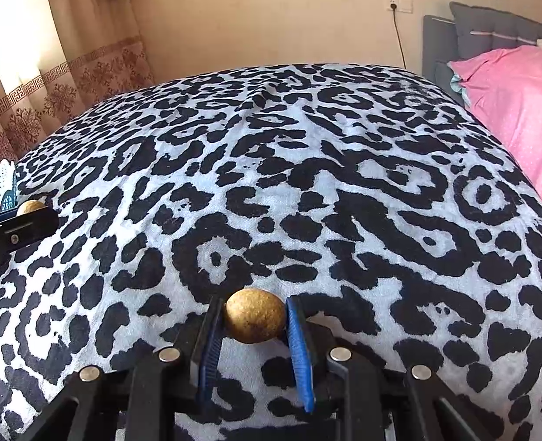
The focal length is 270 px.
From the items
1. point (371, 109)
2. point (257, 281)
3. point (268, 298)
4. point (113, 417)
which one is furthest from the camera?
point (371, 109)

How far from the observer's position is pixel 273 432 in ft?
0.31

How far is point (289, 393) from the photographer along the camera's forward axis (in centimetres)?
10.6

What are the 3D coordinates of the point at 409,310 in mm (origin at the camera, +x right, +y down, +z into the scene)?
(76, 47, 126)

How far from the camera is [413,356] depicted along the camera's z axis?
4.28 inches

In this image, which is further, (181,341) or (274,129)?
(274,129)

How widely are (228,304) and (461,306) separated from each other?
13.0 centimetres

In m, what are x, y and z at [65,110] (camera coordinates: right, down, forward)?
(-0.830, -0.470, 0.802)

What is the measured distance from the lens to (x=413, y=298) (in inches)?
5.12

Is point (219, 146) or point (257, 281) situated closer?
point (257, 281)

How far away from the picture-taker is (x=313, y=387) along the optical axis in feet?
0.22

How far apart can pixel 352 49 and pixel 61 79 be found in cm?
148.4

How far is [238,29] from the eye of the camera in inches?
49.76

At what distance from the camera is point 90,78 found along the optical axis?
0.94 meters

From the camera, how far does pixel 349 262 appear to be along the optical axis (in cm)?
15.2

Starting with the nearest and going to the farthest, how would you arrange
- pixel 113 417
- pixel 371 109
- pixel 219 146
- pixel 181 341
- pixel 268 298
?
1. pixel 113 417
2. pixel 181 341
3. pixel 268 298
4. pixel 219 146
5. pixel 371 109

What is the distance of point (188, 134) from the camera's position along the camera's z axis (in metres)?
0.28

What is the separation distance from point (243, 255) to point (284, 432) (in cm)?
10.5

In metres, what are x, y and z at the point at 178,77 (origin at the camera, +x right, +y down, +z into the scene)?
(-0.569, -0.918, 1.468)

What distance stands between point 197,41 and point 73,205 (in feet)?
5.01

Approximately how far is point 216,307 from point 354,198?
4.95 inches

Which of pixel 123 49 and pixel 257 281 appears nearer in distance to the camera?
pixel 257 281

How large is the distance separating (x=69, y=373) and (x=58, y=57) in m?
1.19
